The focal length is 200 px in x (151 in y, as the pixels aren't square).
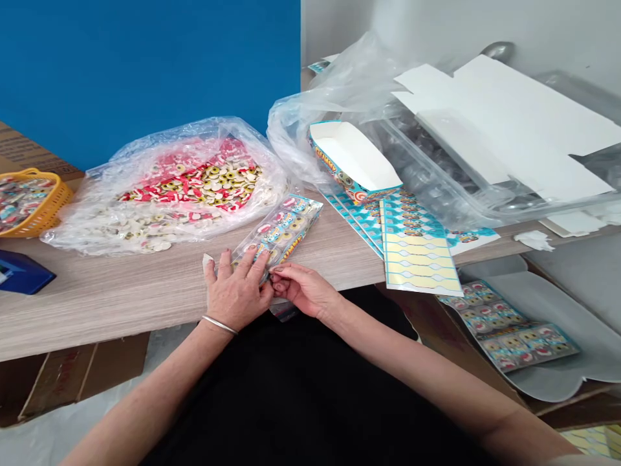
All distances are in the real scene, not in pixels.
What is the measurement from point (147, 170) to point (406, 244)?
0.626 metres

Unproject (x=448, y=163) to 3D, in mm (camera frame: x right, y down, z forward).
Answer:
(270, -185, 451)

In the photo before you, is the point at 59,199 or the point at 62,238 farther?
the point at 59,199

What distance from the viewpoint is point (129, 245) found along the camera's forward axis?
0.398 metres

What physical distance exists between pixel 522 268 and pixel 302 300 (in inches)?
26.52

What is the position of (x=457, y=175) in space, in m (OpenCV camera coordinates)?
(0.279, -0.148, 0.440)

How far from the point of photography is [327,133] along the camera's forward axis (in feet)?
1.765

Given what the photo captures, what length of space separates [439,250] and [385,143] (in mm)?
356

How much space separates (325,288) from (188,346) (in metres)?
0.215

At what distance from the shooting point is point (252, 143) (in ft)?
1.395

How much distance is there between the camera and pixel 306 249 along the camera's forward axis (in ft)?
1.420

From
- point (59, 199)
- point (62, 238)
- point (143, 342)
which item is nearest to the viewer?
point (62, 238)

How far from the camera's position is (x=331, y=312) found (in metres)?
0.305

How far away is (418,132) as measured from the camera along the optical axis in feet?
1.611

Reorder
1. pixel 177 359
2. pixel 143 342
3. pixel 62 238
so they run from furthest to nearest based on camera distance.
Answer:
1. pixel 143 342
2. pixel 62 238
3. pixel 177 359

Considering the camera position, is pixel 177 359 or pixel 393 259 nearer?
pixel 177 359

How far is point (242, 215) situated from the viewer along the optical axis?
409 millimetres

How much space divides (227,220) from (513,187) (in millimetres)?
521

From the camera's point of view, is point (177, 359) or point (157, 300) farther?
point (157, 300)

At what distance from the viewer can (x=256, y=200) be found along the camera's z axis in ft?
1.457

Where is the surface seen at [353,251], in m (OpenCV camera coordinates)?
(0.084, 0.052, 0.436)

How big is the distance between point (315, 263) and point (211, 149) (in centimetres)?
42.0

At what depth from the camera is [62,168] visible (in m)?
0.467
